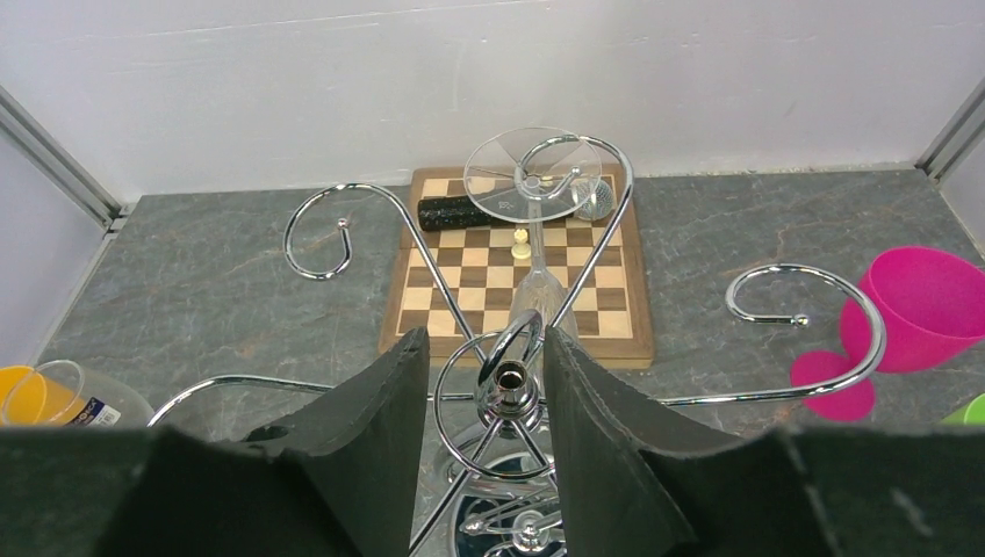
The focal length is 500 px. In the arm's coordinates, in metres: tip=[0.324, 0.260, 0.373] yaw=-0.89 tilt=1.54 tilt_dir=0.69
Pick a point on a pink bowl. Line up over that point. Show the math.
Pink bowl: at (921, 283)
Spot straight below the gripper: (536, 551)
Offset right in the picture: about 0.320 m
Offset up in the picture: about 0.163 m
Picture right, in the arm's axes = (cos(yaw), sin(yaw)) = (cos(-0.89), sin(-0.89)) = (0.629, -0.777)
Picture up, in the arm's axes = (-sin(yaw), cos(yaw)) = (0.777, 0.629)
Move = offset right * picture right + offset up * picture up = 0.320 * (0.629, -0.777) + 0.163 * (0.777, 0.629) = (0.328, -0.146) m
Goal = tip + move = (0.324, 0.260) + (0.328, -0.146) = (0.652, 0.114) m
Distance to move = sqrt(0.328^2 + (-0.146)^2) = 0.359 m
Lined up before moving (within 0.02 m)? 0.359 >= 0.02, so no
